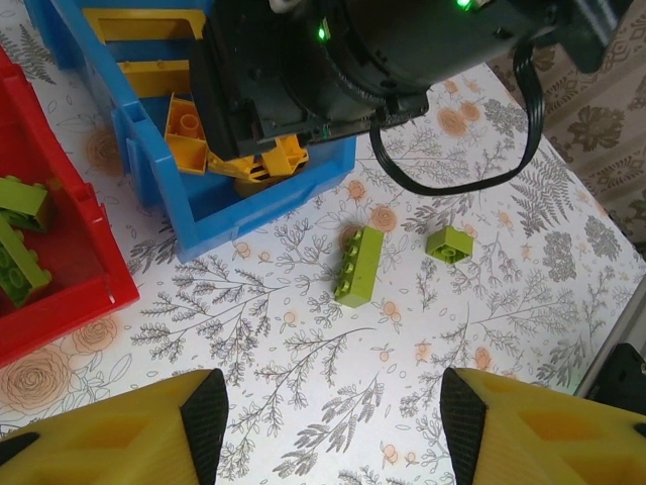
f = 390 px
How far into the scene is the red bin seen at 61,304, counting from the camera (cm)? 22.9 centimeters
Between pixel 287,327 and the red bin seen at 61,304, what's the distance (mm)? 155 millimeters
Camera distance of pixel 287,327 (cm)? 31.6 centimeters
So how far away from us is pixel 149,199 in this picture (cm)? 29.0 centimeters
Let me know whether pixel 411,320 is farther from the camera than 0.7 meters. no
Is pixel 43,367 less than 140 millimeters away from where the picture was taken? no
